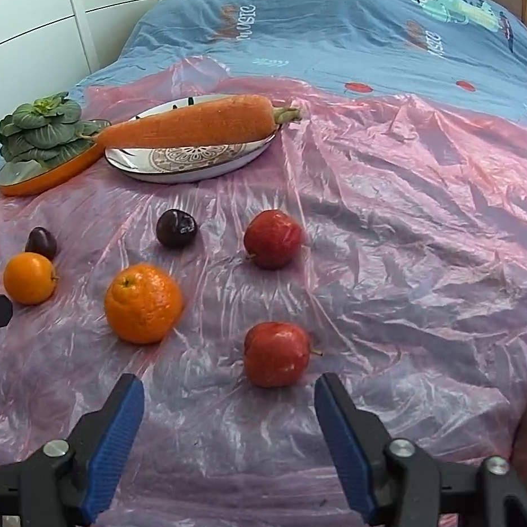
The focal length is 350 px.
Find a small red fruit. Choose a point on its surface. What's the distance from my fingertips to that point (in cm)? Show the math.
Where the fingertips would meet: at (231, 385), depth ≈ 12.9 cm
Small red fruit: at (278, 349), depth ≈ 15.5 cm
Forward = object depth - fingertip depth = 15.5 - 12.9 = 2.6 cm
Right of the fingertips ≈ 2.1 cm
Down from the fingertips ≈ -0.9 cm
Total distance = √(forward² + right² + down²) = √(2.6² + 2.1² + (-0.9)²) = 3.5 cm
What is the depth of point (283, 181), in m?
0.26
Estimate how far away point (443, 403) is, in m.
0.14
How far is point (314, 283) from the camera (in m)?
0.19
